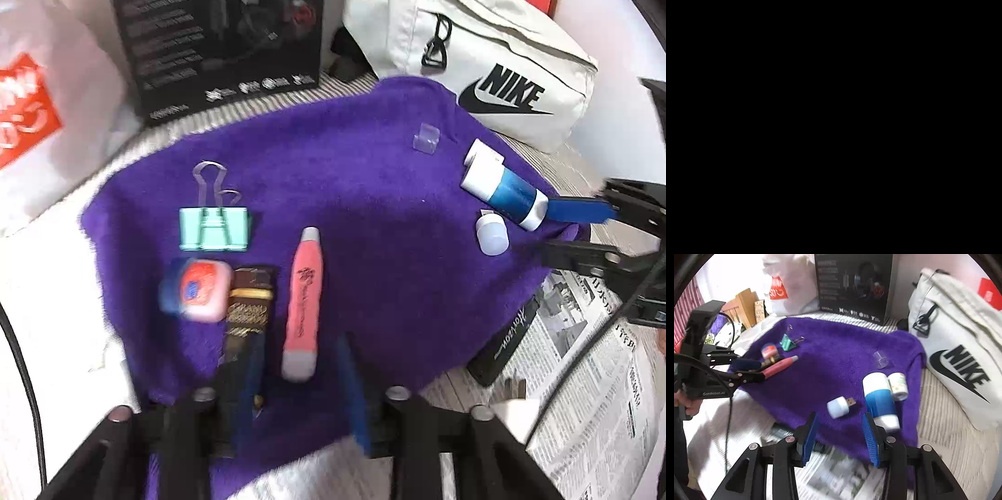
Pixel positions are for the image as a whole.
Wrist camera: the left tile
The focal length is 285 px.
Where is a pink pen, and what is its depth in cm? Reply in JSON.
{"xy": [304, 305], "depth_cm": 14.3}
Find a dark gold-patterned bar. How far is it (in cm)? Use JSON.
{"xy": [249, 303], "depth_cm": 14.5}
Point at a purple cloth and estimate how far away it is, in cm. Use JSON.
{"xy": [351, 187], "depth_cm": 20.1}
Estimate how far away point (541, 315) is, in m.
0.154
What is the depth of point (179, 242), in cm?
17.5
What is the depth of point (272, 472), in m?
0.115
